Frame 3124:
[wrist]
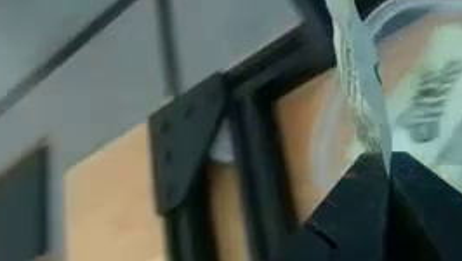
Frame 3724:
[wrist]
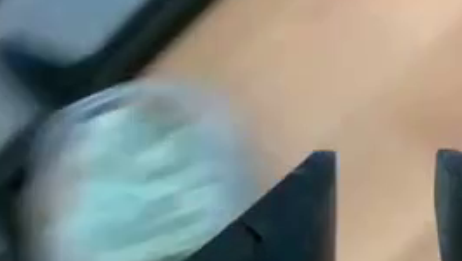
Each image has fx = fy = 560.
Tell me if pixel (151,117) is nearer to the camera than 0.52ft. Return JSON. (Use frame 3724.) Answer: {"value": false}
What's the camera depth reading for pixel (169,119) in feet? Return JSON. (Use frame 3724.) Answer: {"value_ft": 0.8}
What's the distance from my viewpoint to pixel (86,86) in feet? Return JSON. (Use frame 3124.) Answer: {"value_ft": 6.7}
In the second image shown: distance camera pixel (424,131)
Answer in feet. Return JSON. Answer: {"value_ft": 0.8}
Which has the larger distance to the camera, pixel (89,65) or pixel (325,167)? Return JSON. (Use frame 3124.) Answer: {"value": "pixel (89,65)"}
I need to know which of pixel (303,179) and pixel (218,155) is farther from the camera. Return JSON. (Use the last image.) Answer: {"value": "pixel (218,155)"}
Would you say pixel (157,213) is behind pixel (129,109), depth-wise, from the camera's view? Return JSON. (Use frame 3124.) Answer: {"value": false}
